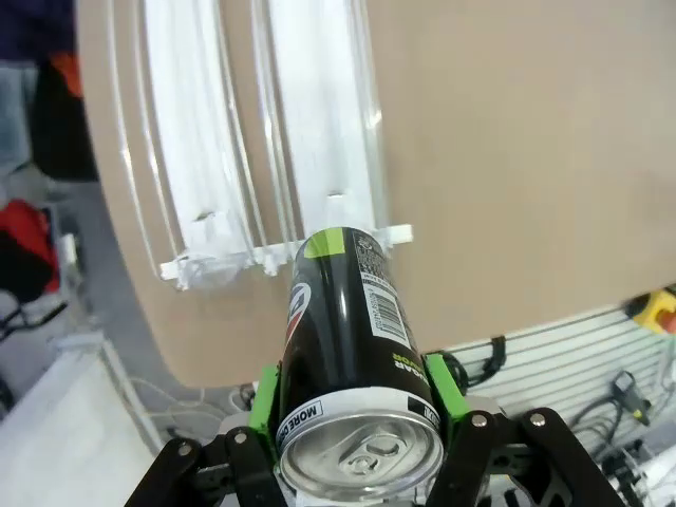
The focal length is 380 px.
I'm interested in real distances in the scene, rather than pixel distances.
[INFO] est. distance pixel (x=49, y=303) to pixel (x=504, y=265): 168.7 cm.
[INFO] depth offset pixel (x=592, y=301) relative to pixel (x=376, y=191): 6.0 cm.
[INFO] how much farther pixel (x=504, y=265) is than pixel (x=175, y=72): 9.3 cm.
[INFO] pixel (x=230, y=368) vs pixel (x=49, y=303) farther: Pixel (x=49, y=303).
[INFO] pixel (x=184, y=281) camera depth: 35.9 cm.
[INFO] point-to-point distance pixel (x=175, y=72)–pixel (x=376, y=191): 21.6 cm.
